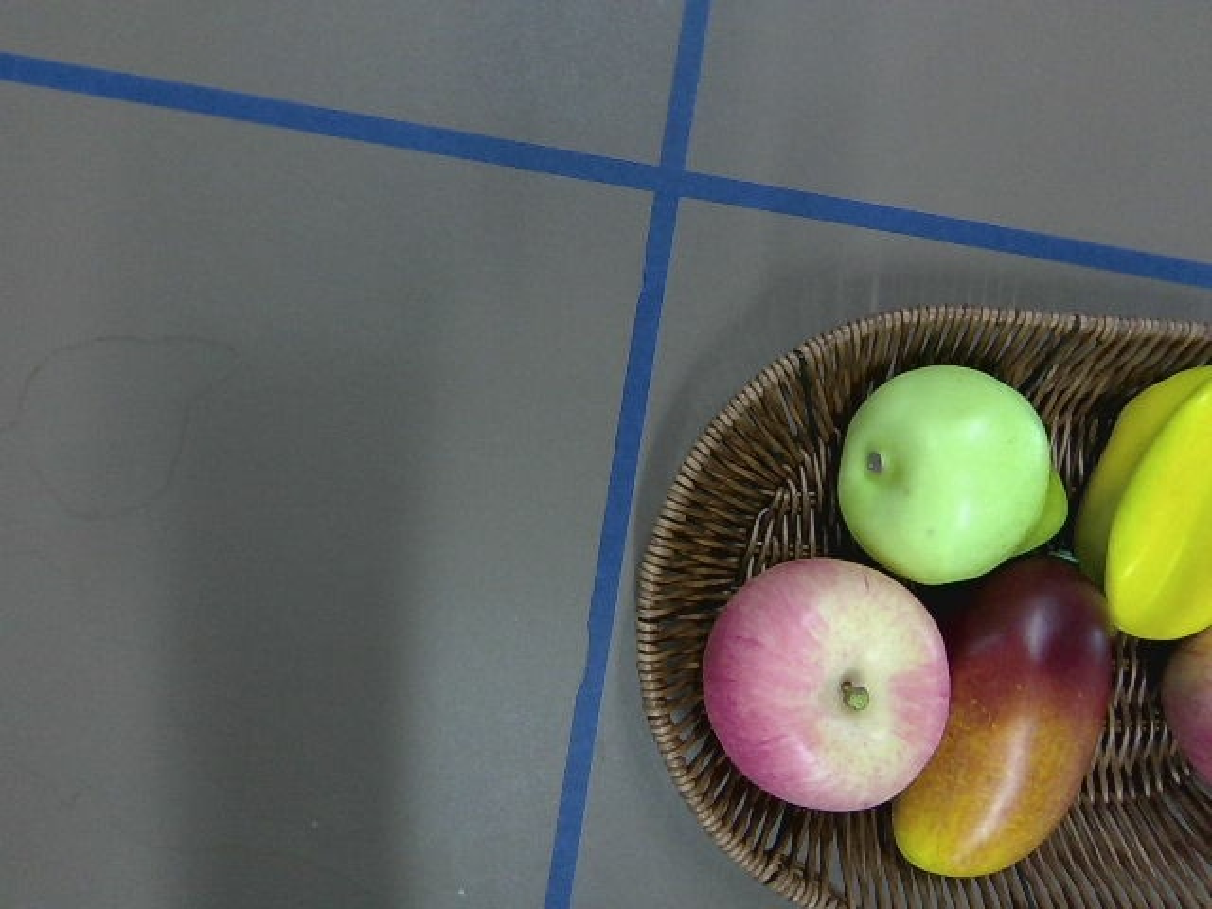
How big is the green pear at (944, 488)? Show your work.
Real size ≈ 7.5 cm
Edges: (944, 366), (944, 584)
Apparent size = 584 - 366 = 218 px
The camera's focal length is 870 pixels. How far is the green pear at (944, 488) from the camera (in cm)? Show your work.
Distance = focal length * real size / apparent size = 870 * 7.5 / 218 = 29.9 cm
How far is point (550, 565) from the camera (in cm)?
34.7
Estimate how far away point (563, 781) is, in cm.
35.2
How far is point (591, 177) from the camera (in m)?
0.34
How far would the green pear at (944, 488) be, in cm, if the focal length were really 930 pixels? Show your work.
Distance = focal length * real size / apparent size = 930 * 7.5 / 218 = 32.0 cm
